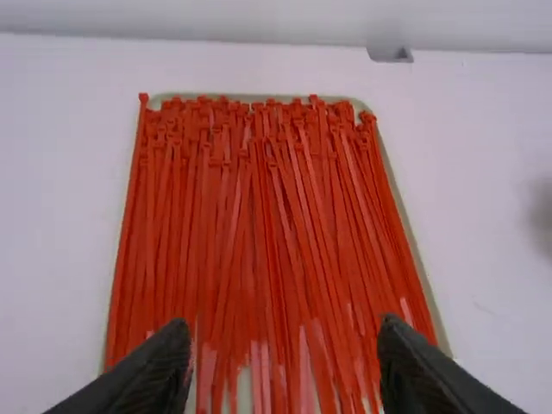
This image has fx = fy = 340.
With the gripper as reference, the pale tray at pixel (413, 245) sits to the right.
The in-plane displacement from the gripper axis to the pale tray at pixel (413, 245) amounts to 12.1 cm to the right and 9.5 cm down.
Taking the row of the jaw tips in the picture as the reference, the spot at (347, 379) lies below it.
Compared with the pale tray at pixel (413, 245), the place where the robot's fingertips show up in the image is lower.
